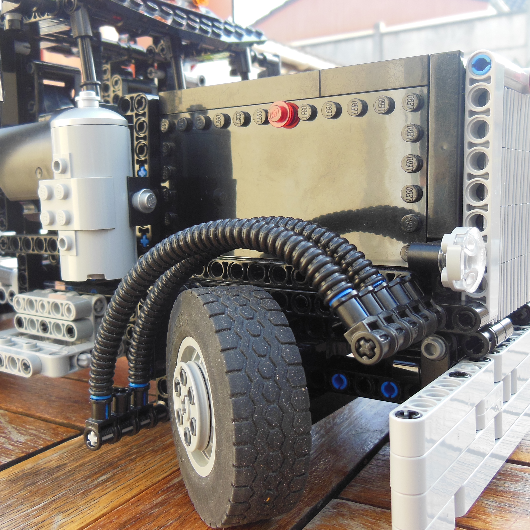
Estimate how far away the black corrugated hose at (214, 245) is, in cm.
16.2
